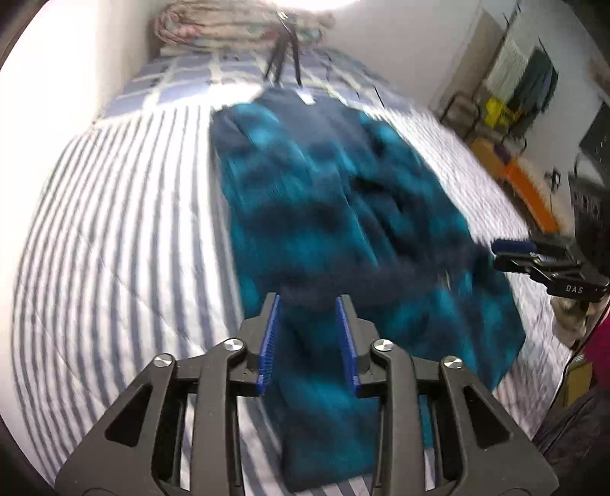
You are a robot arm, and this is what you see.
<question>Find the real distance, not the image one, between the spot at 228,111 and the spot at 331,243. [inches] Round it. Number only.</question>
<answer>9</answer>
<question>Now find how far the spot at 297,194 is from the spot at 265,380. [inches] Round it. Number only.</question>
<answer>6</answer>
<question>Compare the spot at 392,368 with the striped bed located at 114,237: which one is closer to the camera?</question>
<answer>spot at 392,368</answer>
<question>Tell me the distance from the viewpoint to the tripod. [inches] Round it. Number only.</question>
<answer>17</answer>
